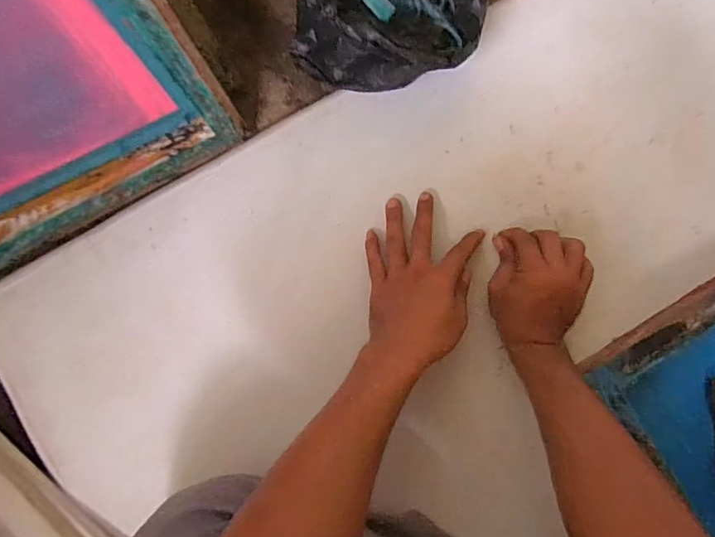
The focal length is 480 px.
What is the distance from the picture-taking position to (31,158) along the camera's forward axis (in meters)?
0.475

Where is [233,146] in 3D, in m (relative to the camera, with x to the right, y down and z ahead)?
(-0.133, -0.136, 0.530)

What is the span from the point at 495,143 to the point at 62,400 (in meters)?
0.508

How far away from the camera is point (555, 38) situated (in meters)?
0.505

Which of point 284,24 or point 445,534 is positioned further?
point 284,24

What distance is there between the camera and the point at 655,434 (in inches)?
18.75

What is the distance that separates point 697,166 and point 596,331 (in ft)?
0.761

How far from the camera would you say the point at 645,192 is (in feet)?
1.671

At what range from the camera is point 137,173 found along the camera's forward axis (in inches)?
20.13

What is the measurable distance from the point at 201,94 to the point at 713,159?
569mm

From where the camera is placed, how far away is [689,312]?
470mm

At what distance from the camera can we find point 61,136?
18.47 inches

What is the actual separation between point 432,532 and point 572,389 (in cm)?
19.8

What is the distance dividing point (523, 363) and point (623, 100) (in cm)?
32.8

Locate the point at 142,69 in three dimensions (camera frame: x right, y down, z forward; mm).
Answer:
(-193, -184, 445)

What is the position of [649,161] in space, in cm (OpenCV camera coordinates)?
(34.1, -12.5, 51.1)

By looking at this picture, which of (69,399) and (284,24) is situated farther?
(284,24)

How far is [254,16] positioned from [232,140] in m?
0.160

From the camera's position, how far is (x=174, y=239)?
52.0cm

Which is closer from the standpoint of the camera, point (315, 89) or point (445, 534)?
point (445, 534)

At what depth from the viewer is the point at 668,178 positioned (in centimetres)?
50.6
